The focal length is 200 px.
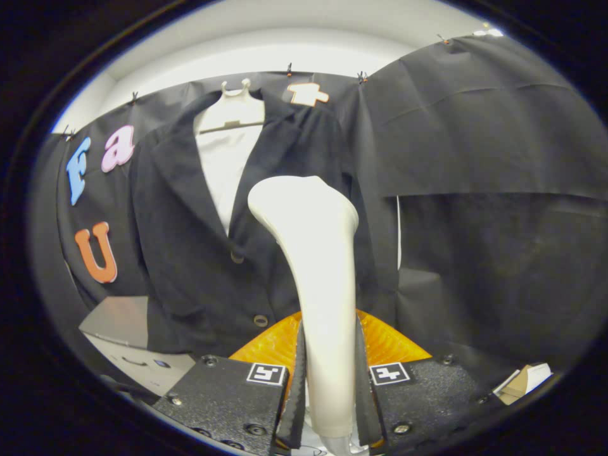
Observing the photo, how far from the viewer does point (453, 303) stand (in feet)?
1.938

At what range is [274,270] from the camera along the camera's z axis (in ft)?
1.029

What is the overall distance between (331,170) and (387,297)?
0.886m

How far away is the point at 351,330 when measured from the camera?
10.5cm

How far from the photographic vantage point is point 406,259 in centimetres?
82.6

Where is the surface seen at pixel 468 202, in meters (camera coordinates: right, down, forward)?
(0.508, -0.096, 0.477)

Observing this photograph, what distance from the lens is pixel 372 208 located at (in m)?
0.895

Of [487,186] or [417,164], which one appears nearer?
[487,186]

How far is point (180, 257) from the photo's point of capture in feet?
0.947

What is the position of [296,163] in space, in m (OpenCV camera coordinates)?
(-0.015, -0.119, 0.314)

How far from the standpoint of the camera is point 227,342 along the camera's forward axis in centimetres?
29.9

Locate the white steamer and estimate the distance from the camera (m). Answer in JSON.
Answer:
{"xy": [318, 266], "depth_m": 0.121}

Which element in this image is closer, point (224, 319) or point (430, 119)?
point (224, 319)

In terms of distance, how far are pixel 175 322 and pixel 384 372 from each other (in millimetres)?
379

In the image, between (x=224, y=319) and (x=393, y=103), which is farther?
(x=393, y=103)

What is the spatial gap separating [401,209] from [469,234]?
13.40 inches

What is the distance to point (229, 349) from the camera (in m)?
0.297

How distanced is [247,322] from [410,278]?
0.782 m

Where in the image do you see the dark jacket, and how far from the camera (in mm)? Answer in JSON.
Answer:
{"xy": [220, 253], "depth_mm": 291}
